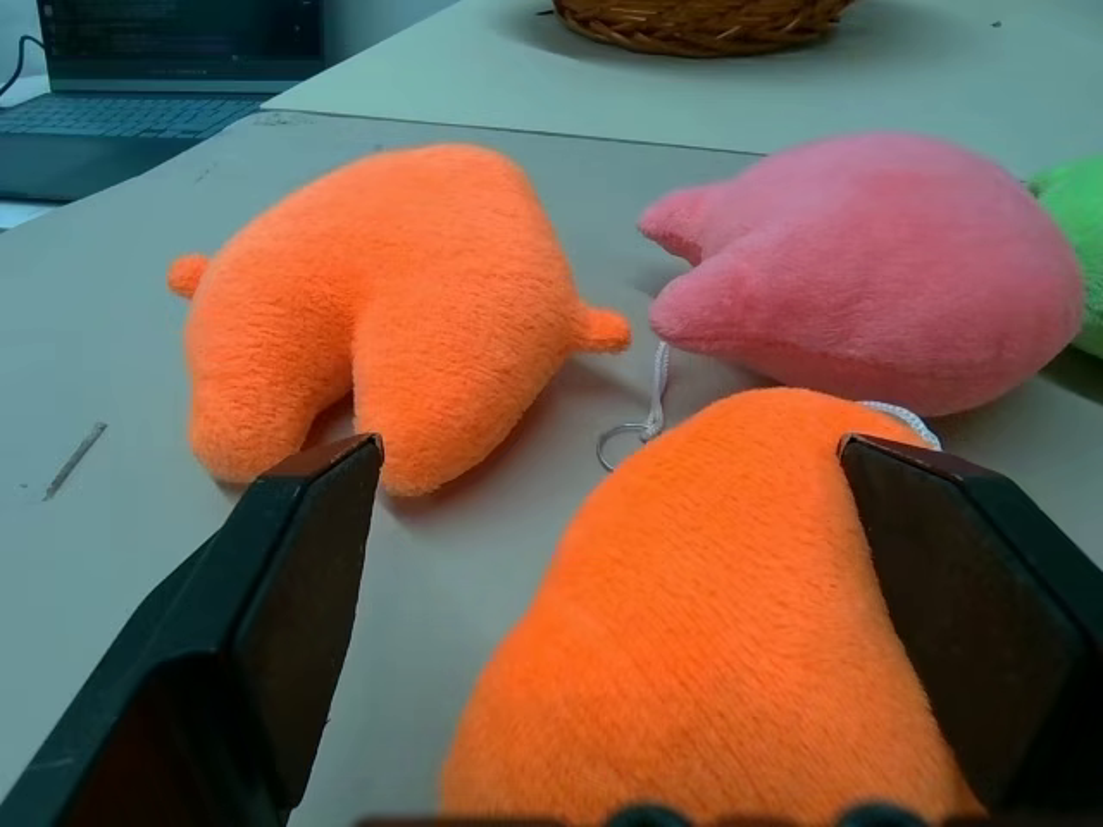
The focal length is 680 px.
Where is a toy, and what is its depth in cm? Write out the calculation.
Pixel: (407, 279)
Edge pixels: (191, 442), (553, 231)
Span in the image = sqrt((553 - 191)^2 + (442 - 231)^2) = 419 px
Physical span ≈ 9.9 cm
Depth = focal length * physical span / span in the image = 680 * 9.9 / 419 = 16.1 cm
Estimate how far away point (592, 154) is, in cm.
29.9
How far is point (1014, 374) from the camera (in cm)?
14.5
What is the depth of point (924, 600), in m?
0.082
